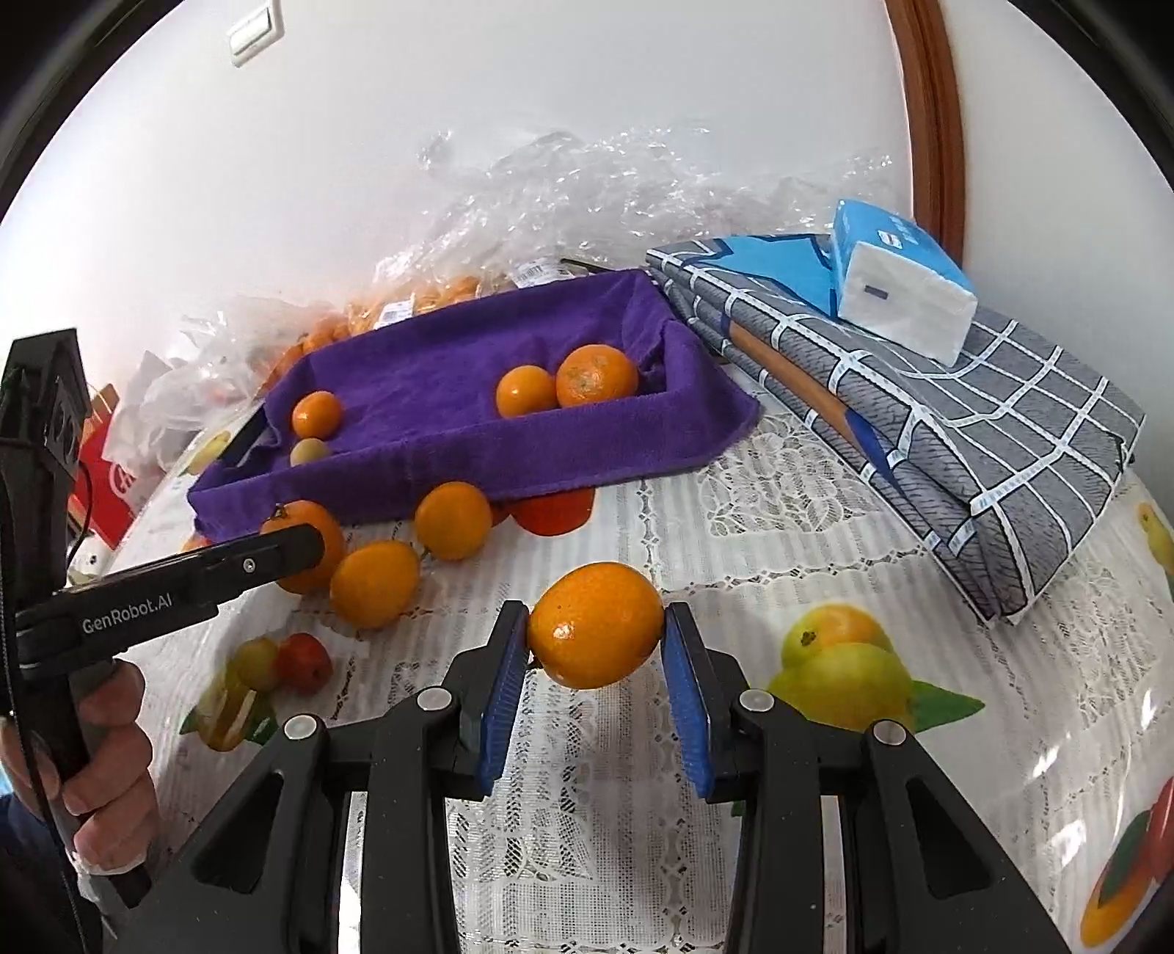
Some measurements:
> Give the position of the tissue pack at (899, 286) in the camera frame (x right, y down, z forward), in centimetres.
(17.5, -12.3, 19.5)
